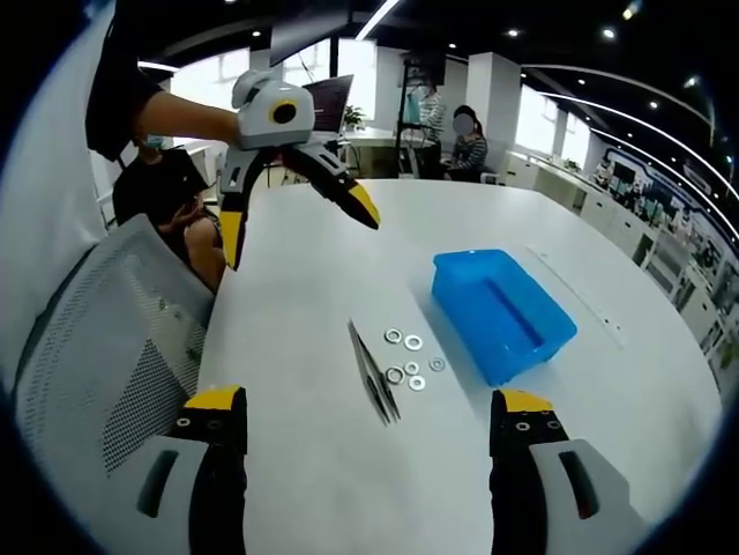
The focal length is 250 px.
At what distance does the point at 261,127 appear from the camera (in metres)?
0.177

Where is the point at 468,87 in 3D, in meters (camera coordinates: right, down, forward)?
(1.744, -3.490, 3.067)

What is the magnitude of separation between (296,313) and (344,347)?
2.93 inches

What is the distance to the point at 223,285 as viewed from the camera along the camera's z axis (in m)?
0.303

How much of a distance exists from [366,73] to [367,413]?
15.260 ft

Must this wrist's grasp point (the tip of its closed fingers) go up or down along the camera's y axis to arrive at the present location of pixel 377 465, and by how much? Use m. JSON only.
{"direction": "down", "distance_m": 0.080}

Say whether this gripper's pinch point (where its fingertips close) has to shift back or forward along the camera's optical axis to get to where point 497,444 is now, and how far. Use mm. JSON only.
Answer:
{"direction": "back", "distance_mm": 56}

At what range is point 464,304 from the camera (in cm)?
24.1

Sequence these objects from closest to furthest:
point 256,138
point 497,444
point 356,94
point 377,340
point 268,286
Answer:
point 497,444
point 256,138
point 377,340
point 268,286
point 356,94

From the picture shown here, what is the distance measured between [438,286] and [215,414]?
10.51 inches

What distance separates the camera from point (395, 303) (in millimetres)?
296

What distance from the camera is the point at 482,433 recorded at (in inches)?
6.64

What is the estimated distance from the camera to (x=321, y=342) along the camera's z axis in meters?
0.244

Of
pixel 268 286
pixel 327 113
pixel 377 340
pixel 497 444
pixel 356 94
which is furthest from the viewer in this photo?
pixel 356 94

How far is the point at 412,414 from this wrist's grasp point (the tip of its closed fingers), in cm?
8.7

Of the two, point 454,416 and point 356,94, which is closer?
point 454,416

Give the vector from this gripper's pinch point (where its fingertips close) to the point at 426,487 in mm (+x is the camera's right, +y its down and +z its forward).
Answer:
(39, 96, 9)

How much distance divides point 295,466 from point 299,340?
131 mm

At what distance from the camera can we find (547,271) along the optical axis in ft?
1.232

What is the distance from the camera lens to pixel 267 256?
36.3 cm

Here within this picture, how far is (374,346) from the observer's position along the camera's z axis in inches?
9.62

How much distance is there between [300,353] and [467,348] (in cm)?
17.6

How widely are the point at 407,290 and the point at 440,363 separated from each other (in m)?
0.114

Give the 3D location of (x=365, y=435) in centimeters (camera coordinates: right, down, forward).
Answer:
(-0.4, 12.5, 17.1)

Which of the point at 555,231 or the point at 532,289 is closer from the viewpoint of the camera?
the point at 532,289

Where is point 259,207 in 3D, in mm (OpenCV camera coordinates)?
(-270, -180, 528)

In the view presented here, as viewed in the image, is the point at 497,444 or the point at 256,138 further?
the point at 256,138
